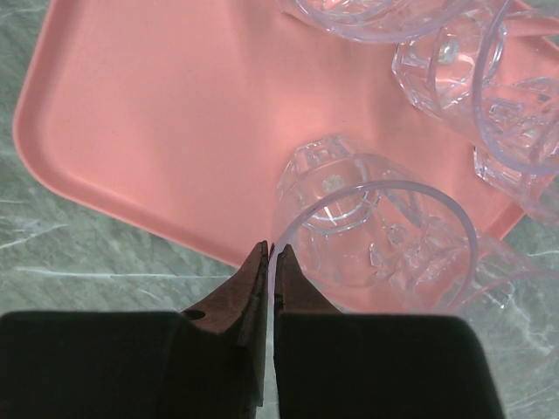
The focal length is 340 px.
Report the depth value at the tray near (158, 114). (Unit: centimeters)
19.0 cm
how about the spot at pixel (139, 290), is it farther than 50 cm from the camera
No
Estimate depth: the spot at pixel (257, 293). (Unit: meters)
0.091 m
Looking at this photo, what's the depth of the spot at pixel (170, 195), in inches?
8.3 in
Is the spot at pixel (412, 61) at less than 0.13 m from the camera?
No
